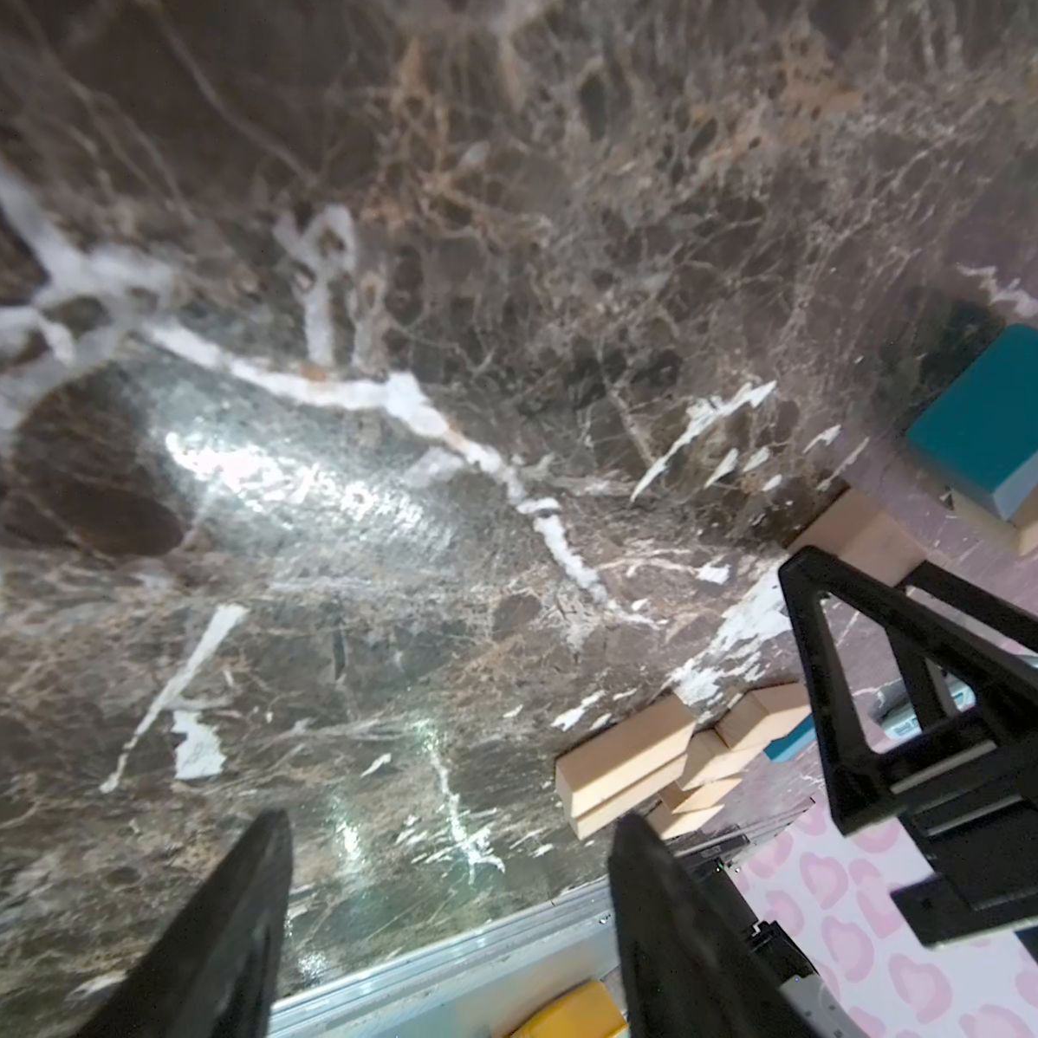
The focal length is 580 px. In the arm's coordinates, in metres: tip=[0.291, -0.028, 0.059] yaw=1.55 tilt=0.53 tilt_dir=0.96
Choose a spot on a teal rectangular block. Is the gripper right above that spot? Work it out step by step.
Teal rectangular block: at (1015, 407)
Spot straight below the gripper: (353, 621)
Error right in the image: about 0.198 m
Error up in the image: about 0.007 m
Image right, in the arm's axes = (cos(yaw), sin(yaw)) = (cos(1.55), sin(1.55)) = (0.021, 1.000)
Image up, in the arm's axes = (-sin(yaw), cos(yaw)) = (-1.000, 0.021)
Move = error right * image right + error up * image up = 0.198 * (0.021, 1.000) + 0.007 * (-1.000, 0.021) = (-0.003, 0.198) m
Target = tip + move = (0.291, -0.028) + (-0.003, 0.198) = (0.288, 0.170) m
Distance to move = sqrt((-0.003)^2 + 0.198^2) = 0.198 m
Lined up (within 0.02 m)? 0.198 >= 0.02, so no
